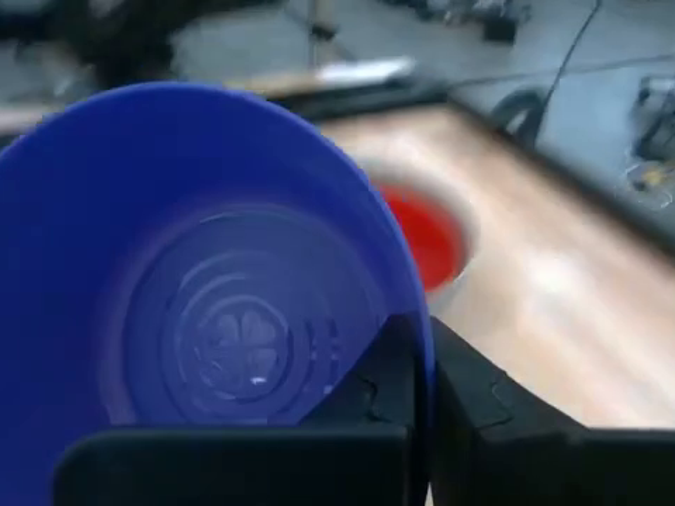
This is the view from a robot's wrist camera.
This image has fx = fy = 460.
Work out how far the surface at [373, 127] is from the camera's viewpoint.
552 mm

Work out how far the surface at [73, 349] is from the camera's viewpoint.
143 mm

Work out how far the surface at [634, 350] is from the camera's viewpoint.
302 mm

